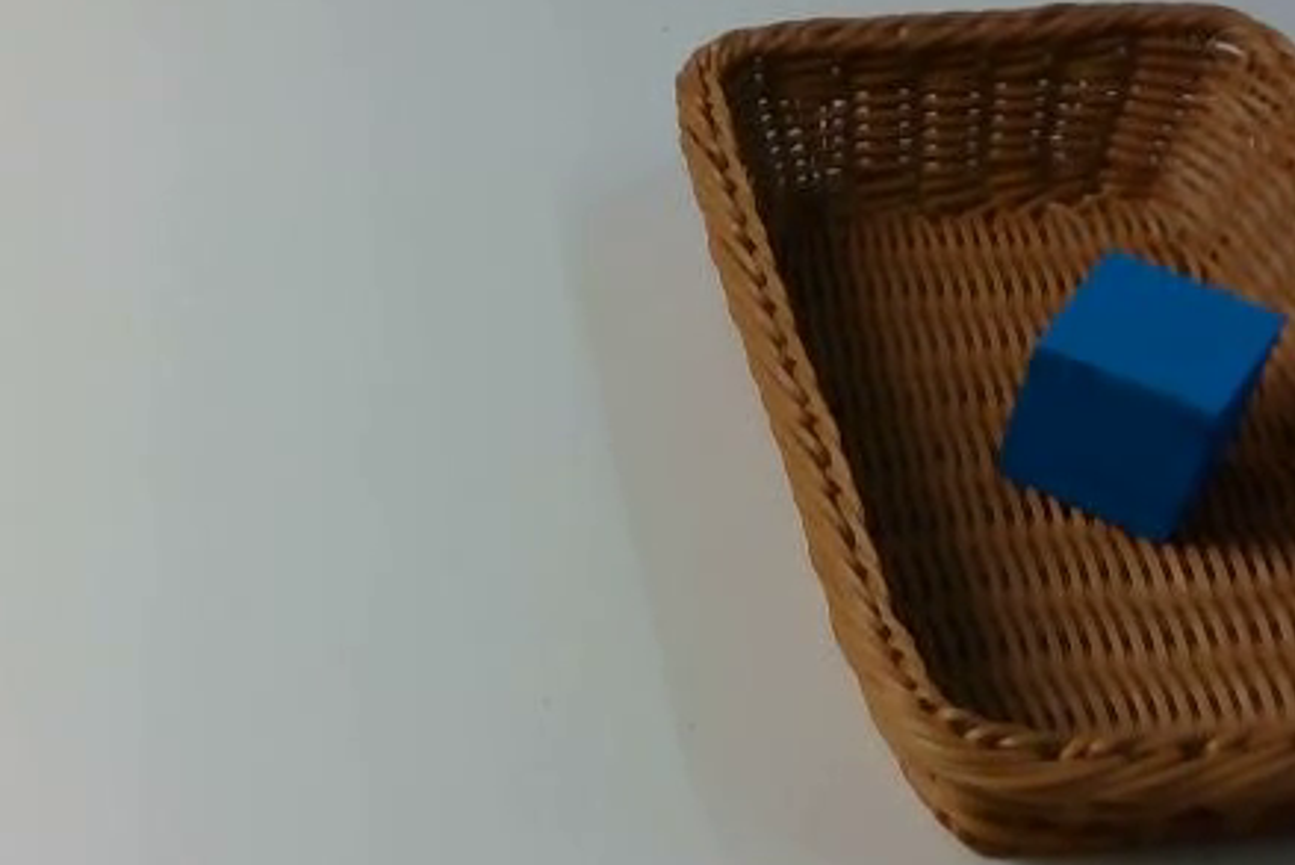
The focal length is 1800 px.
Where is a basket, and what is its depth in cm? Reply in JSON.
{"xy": [783, 343], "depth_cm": 51.6}
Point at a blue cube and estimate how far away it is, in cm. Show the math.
Pixel: (1140, 388)
Endpoints: (1082, 509), (1185, 277)
Size in the image = √((1185 − 1082)² + (509 − 277)²) = 254 px
Physical size ≈ 7.0 cm
Distance = focal length × physical size ÷ size in the image = 1800 × 7.0 ÷ 254 = 49.6 cm
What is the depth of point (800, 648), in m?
0.509
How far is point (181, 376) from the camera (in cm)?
59.4
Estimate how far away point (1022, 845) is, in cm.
45.8
